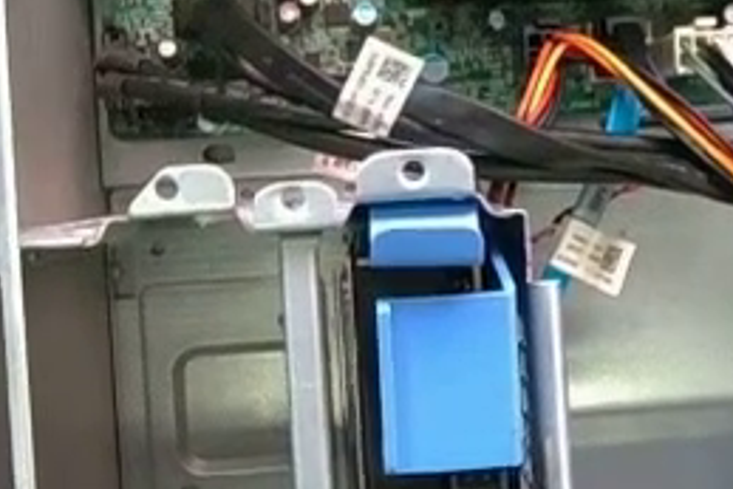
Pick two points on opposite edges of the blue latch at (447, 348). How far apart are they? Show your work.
Actual span ~ 4.0 cm
Endpoints: (438, 200), (456, 471)
Apparent span = sqrt((456 - 438)**2 + (471 - 200)**2) = 272 px
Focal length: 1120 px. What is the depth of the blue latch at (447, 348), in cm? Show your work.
Distance = focal length * actual span / apparent span = 1120 * 4.0 / 272 = 16.5 cm
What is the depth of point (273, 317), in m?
0.319
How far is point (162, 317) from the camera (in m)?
0.317
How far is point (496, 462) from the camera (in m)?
0.167
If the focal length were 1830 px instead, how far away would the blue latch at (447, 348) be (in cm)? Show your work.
Distance = focal length * actual span / apparent span = 1830 * 4.0 / 272 = 26.9 cm
